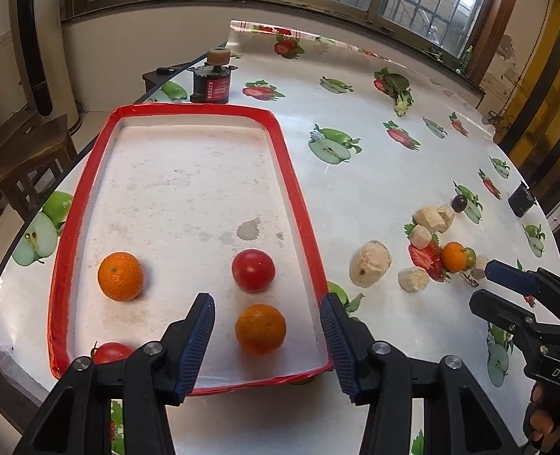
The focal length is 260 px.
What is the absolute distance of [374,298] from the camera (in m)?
0.217

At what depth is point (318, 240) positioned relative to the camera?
242 millimetres

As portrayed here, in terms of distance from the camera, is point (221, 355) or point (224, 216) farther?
point (224, 216)

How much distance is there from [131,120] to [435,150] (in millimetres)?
527

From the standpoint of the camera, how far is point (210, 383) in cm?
14.8

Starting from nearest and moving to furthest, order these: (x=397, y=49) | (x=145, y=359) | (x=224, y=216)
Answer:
(x=145, y=359) < (x=224, y=216) < (x=397, y=49)

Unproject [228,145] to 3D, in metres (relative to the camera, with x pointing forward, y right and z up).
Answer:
(0.285, -0.060, 0.096)

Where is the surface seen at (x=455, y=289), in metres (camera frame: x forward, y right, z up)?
(0.242, 0.208, -0.070)

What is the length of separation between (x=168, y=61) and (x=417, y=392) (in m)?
1.725

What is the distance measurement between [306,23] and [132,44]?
3.468ft

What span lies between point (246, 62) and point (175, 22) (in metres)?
1.072

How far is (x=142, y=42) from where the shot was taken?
1086 mm

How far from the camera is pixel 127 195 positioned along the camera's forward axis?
0.703 ft

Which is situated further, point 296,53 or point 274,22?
point 274,22

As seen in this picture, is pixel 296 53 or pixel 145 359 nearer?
pixel 145 359

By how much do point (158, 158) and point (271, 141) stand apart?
0.441 feet

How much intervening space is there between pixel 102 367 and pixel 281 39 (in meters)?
0.685

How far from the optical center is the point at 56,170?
1.055 metres

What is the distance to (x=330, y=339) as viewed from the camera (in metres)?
0.098

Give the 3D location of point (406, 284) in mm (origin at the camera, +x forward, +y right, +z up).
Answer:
(219, 121, -53)

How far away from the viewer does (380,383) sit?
6.3 cm

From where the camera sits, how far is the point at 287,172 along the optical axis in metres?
0.254

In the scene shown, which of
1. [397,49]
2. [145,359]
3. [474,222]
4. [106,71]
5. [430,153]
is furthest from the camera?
[106,71]
